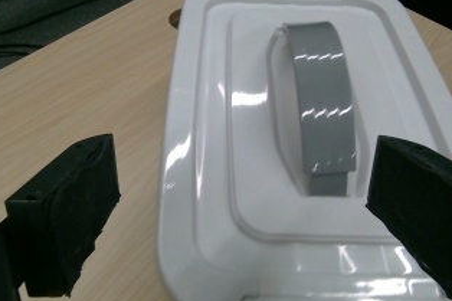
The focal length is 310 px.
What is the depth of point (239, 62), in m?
0.205
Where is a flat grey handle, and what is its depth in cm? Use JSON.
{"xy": [324, 100], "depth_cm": 15.8}
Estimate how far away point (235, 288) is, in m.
0.133
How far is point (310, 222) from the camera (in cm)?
15.3
